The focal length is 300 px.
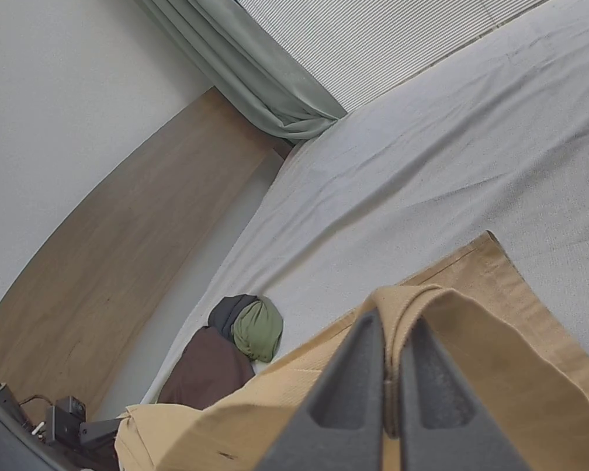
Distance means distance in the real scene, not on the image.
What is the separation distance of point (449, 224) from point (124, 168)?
1071 mm

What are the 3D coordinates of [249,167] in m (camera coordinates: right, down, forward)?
(-0.200, -0.282, 1.311)

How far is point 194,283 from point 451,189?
3.141ft

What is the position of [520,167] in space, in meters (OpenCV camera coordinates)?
(0.296, -0.078, 0.320)

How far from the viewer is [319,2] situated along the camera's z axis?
3.074ft

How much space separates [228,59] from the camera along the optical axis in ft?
3.731

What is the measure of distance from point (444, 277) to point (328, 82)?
1113 mm

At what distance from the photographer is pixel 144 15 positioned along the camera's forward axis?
3.848 ft

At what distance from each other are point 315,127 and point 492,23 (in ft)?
2.748

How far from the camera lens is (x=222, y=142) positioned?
1.263 metres

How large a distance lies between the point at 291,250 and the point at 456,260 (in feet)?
1.474

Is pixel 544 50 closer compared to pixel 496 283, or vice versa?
pixel 496 283

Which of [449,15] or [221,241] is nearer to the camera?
[449,15]

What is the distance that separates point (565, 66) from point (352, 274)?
0.533 meters

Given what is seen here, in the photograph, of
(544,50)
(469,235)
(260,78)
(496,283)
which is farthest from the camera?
(260,78)

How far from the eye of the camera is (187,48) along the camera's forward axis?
1.159 metres

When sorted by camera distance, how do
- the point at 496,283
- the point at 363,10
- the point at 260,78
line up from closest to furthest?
the point at 496,283 < the point at 363,10 < the point at 260,78

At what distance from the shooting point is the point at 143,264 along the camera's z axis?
40.27 inches

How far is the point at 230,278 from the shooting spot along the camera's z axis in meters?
0.929

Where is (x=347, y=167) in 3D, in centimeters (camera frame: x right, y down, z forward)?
(13.9, -18.1, 80.2)

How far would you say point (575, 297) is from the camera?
0.198 meters

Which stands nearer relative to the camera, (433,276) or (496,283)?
(496,283)

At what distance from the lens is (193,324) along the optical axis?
2.993ft
